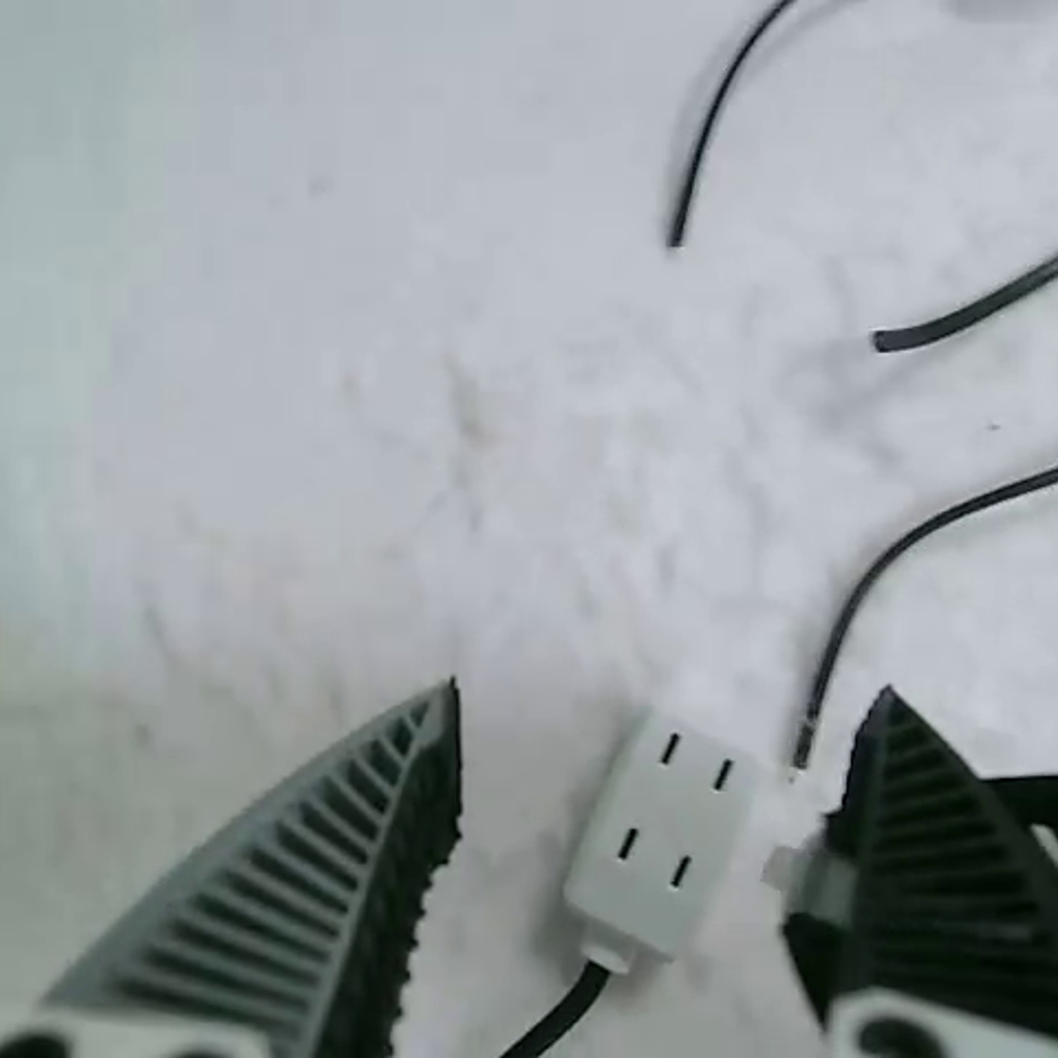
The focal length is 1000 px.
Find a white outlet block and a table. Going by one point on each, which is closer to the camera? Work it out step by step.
White outlet block: at (671, 834), depth ≈ 20.9 cm
Table: at (144, 331), depth ≈ 24.5 cm
Comparison: 20.9 < 24.5
Answer: white outlet block
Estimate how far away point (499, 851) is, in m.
0.214
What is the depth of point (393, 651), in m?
0.226
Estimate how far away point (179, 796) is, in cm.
22.4
